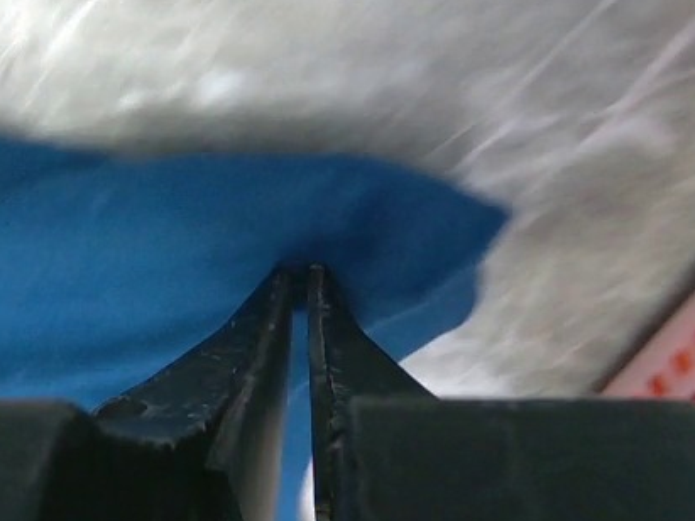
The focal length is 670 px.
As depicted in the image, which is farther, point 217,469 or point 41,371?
point 41,371

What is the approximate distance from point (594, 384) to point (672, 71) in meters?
0.12

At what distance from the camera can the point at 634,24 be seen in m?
0.13

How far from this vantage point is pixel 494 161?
144mm

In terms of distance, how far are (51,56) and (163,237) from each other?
0.144 ft

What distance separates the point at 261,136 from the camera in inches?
4.96

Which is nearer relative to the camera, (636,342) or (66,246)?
(66,246)

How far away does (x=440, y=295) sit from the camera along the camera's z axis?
0.552ft

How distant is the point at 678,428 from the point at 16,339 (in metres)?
0.14

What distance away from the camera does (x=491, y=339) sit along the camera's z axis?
0.623 ft

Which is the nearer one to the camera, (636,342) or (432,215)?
(432,215)

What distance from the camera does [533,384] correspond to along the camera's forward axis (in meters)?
0.21

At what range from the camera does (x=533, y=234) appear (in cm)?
16.3

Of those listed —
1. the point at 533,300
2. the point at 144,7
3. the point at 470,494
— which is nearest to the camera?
the point at 470,494

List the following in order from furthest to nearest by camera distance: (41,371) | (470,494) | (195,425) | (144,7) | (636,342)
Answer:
1. (636,342)
2. (41,371)
3. (144,7)
4. (195,425)
5. (470,494)

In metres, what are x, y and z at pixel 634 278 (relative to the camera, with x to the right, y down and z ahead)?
(0.079, 0.005, 0.185)

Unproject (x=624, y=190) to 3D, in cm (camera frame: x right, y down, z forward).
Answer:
(6.6, -1.7, 16.0)

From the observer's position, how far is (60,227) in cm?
12.9

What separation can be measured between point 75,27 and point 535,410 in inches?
3.86

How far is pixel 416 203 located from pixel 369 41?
0.137 ft

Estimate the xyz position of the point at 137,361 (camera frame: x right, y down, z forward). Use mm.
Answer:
(-50, 24, 160)

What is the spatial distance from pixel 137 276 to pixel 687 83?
0.12m

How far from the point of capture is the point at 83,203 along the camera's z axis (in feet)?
0.42
